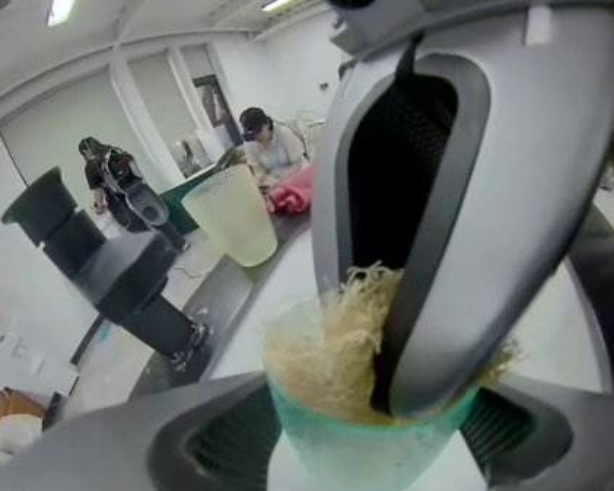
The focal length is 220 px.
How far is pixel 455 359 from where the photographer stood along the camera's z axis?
3.4 cm

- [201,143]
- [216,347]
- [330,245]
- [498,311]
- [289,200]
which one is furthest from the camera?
[201,143]

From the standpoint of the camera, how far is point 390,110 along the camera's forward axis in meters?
0.07

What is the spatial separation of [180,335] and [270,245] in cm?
13.3

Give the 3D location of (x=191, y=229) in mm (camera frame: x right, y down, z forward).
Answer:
(-1581, -233, 3002)

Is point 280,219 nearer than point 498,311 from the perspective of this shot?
No

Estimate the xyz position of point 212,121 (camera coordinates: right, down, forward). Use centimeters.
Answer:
(-178.3, -222.7, 379.0)

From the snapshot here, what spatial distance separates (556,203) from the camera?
22 millimetres

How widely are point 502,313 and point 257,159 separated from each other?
1.99 m

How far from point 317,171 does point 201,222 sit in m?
0.17

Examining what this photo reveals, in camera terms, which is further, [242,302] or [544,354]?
[242,302]

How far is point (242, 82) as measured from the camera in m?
3.79

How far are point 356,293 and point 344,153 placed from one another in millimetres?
51

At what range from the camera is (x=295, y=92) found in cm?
412.3

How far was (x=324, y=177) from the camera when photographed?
0.09 m

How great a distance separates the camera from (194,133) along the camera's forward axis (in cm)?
341.9

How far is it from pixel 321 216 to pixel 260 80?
5.08 m

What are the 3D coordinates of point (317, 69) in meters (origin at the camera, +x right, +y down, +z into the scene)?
(0.025, -3.427, 3.755)

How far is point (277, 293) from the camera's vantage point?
0.24m

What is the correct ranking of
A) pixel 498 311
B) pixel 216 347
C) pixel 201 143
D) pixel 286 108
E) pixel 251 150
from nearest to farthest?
pixel 498 311 < pixel 216 347 < pixel 251 150 < pixel 201 143 < pixel 286 108

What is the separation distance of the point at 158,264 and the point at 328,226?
0.09 meters

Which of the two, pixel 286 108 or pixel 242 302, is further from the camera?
pixel 286 108

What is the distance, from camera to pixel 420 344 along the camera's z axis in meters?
0.04
